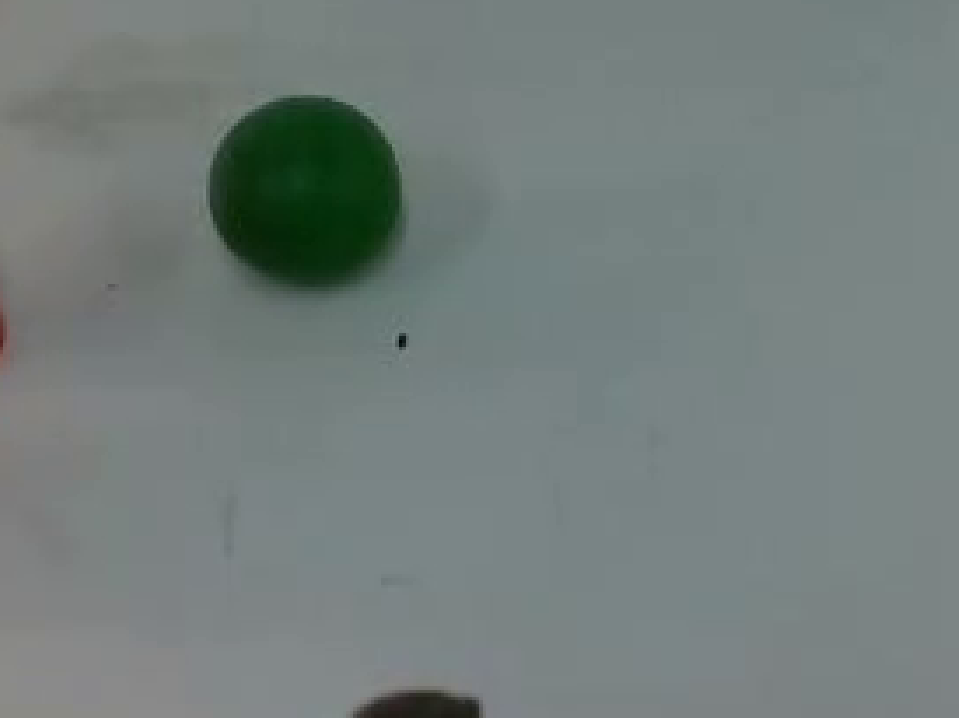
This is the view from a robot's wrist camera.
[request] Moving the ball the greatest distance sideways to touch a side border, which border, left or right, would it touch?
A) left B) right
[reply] B
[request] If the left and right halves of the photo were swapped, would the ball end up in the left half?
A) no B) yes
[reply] A
